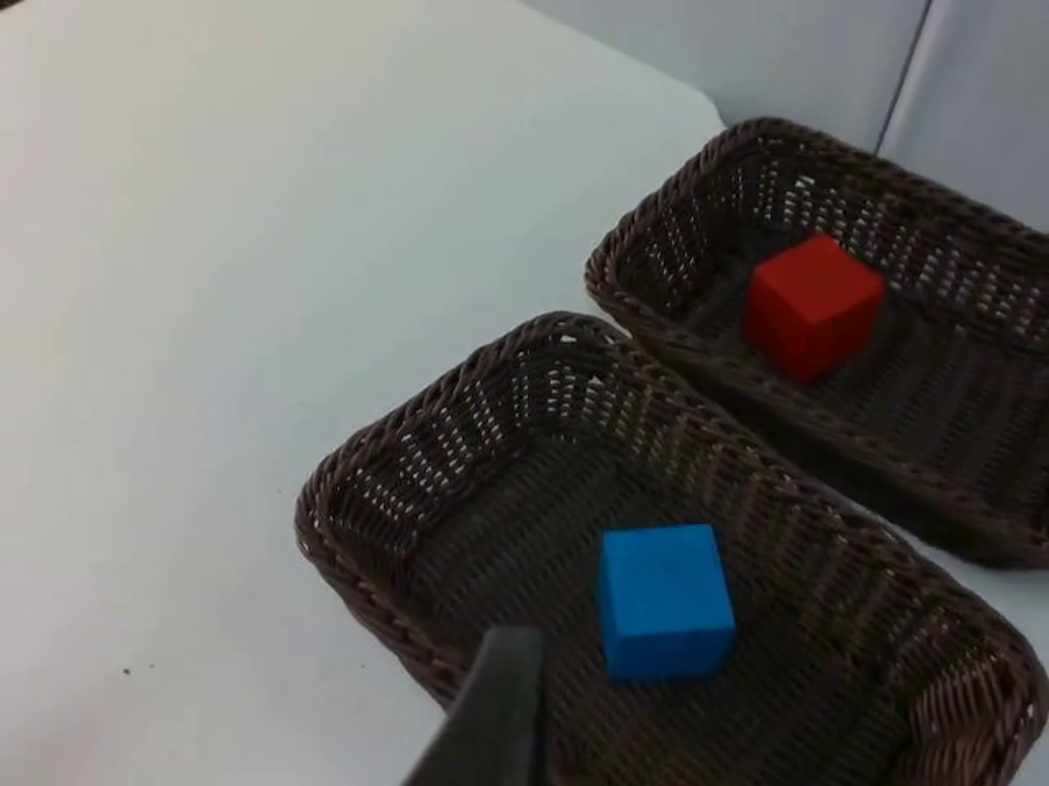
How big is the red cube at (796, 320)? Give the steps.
Real span ≈ 6.6 cm
Endpoints: (765, 354), (854, 260)
Span in the image = √((854 − 765)² + (354 − 260)²) = 129 px
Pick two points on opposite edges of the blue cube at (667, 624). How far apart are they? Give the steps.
Real span ≈ 7.0 cm
Endpoints: (657, 527), (673, 680)
Span in the image = √((673 − 657)² + (680 − 527)²) = 154 px
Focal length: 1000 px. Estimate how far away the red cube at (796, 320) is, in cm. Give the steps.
Distance = focal length × real span / span in the image = 1000 × 6.6 / 129 = 51.2 cm
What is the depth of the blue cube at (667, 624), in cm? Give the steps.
Distance = focal length × real span / span in the image = 1000 × 7.0 / 154 = 45.5 cm
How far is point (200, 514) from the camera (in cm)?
51.9
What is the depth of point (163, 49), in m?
0.771
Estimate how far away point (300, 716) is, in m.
0.454
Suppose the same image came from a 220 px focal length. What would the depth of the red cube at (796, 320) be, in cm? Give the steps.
Distance = focal length × real span / span in the image = 220 × 6.6 / 129 = 11.3 cm
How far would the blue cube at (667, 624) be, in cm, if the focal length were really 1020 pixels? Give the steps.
Distance = focal length × real span / span in the image = 1020 × 7.0 / 154 = 46.4 cm
